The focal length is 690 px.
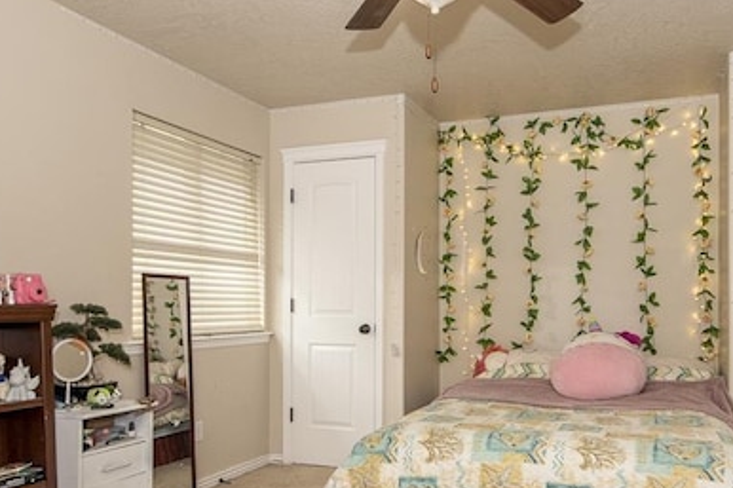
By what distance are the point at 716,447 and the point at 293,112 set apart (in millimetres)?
3543

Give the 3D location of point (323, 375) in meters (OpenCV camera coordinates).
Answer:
(-0.29, 0.91, 4.81)

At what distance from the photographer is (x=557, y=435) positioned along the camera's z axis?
9.29 feet

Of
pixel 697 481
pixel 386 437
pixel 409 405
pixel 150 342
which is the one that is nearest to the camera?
pixel 697 481

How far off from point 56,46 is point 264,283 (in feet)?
6.98

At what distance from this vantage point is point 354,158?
4.84 m

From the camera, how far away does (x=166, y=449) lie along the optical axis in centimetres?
383

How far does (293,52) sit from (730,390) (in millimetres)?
3082

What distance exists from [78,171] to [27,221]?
40 cm

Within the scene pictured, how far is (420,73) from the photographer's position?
428 centimetres

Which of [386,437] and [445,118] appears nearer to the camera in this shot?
[386,437]

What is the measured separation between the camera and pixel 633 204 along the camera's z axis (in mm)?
4729

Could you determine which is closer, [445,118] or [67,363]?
[67,363]

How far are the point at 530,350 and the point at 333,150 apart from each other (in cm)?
198

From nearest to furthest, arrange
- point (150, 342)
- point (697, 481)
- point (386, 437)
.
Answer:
point (697, 481) < point (386, 437) < point (150, 342)

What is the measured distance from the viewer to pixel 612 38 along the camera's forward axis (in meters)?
3.63

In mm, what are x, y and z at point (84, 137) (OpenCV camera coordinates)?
(-1384, -518, 3564)

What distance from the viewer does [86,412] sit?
299 cm

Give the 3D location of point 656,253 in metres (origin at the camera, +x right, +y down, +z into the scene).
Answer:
(1.99, 0.07, 4.63)

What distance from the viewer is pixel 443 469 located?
286cm

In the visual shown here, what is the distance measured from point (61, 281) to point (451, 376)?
286 centimetres

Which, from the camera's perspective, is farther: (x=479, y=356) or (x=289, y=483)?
(x=479, y=356)

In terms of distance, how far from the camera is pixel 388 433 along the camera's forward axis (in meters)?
3.12
